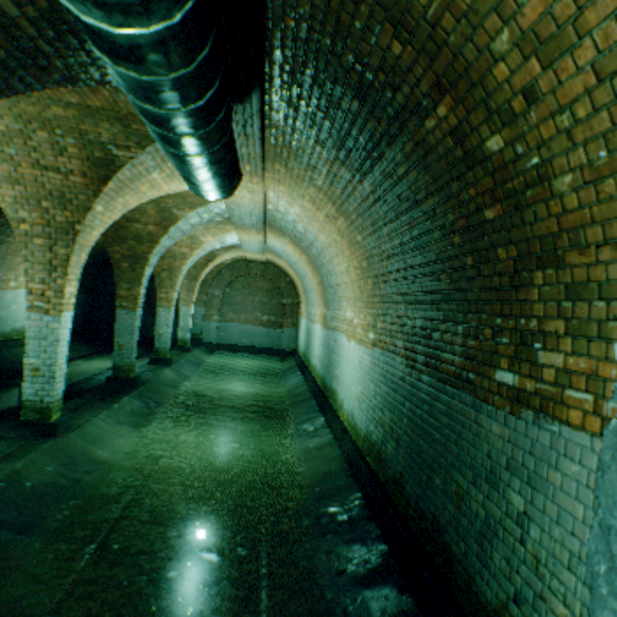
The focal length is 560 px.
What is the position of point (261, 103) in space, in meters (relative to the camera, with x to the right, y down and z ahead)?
(-0.40, -1.96, 5.73)

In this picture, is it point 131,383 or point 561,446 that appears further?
point 131,383

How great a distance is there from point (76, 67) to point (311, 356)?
14.7 meters

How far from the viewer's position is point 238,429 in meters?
12.6

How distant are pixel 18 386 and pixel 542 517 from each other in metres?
15.1

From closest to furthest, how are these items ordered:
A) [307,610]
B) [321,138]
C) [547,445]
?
[547,445], [307,610], [321,138]

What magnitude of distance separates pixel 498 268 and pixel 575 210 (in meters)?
1.09

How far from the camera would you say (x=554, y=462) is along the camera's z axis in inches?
115

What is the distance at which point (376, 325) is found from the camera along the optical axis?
8290mm

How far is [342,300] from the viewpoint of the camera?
12.0 m

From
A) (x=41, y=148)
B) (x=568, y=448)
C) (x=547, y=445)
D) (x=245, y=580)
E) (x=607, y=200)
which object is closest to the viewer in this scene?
(x=607, y=200)

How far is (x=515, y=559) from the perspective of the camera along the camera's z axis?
324 centimetres

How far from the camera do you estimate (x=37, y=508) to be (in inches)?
264

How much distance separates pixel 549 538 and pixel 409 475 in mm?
2948

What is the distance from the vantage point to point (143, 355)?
24.4 m

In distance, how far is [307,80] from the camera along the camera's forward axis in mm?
5006

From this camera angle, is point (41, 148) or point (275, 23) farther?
point (41, 148)

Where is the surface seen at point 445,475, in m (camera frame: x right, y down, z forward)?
(1.20, 1.45, 4.69)

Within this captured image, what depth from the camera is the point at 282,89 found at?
5.48m

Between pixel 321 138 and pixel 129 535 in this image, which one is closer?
pixel 321 138

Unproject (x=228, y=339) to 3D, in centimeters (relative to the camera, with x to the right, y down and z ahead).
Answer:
(-382, 165, 2915)

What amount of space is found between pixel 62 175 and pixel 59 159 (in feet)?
0.82

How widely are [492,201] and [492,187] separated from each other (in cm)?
10
